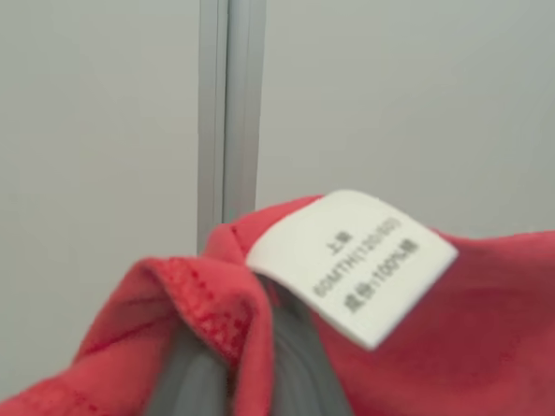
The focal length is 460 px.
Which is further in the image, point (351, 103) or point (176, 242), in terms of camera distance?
point (351, 103)

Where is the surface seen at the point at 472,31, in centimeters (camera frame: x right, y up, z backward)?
(24.1, 21.9, -57.9)

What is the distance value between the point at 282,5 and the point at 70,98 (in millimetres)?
227

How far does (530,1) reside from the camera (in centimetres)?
61.0

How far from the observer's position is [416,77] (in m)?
0.557

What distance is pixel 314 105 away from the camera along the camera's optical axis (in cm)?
50.4

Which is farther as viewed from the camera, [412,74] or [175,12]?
[412,74]

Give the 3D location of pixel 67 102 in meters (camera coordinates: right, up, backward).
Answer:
(-0.183, 0.092, -0.393)

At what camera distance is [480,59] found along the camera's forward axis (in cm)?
59.6

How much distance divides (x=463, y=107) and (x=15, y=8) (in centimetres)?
51.4

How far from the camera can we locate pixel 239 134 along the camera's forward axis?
0.472 m

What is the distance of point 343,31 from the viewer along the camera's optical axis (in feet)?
1.643

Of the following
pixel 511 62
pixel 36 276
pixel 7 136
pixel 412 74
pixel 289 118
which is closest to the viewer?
pixel 7 136

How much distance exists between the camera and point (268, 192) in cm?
50.2

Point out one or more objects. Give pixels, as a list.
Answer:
- white care label (357, 264)
- red hem (483, 344)

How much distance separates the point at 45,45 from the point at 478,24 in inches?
19.59

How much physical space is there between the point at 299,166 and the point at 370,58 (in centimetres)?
14.7

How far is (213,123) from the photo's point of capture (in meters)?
0.457
